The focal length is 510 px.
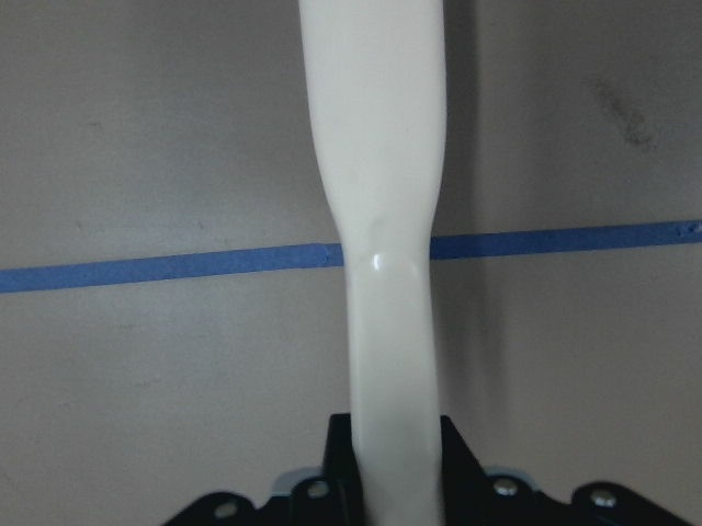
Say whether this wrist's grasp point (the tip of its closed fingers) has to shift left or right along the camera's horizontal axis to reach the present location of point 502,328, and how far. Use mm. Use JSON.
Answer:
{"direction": "right", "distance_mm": 54}

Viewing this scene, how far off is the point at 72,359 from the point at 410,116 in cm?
18.0

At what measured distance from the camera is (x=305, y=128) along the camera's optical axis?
203 millimetres

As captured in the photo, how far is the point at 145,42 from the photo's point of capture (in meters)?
0.193

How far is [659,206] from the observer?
0.215 m

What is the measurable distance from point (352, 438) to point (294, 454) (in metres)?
0.111

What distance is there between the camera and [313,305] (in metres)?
0.219

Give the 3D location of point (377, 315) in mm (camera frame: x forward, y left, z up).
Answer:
(131, -6, -13)

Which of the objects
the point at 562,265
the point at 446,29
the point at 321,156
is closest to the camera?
the point at 321,156

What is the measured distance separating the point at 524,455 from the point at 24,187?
9.68 inches

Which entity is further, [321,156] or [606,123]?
[606,123]

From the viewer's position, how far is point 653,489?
24.5 centimetres

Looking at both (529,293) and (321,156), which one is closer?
(321,156)

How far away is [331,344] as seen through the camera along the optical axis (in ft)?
0.732

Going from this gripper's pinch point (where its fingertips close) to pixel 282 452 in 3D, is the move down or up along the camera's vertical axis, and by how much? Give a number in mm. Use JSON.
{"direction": "down", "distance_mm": 29}

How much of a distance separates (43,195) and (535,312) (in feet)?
0.692

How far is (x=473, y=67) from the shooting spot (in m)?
0.200

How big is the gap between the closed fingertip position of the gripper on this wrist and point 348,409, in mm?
72

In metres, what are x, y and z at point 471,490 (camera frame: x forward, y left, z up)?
(0.116, -0.027, -0.052)

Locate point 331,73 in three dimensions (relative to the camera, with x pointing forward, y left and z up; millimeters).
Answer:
(133, 6, 49)

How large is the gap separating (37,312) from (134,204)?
6.4 cm

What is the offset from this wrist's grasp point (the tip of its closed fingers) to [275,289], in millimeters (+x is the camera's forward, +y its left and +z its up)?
(57, 45, 46)

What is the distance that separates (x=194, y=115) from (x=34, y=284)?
9.8 centimetres

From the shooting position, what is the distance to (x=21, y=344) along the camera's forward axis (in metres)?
0.217

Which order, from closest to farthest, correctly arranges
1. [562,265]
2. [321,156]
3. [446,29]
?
[321,156], [446,29], [562,265]

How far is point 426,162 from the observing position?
13.4 centimetres
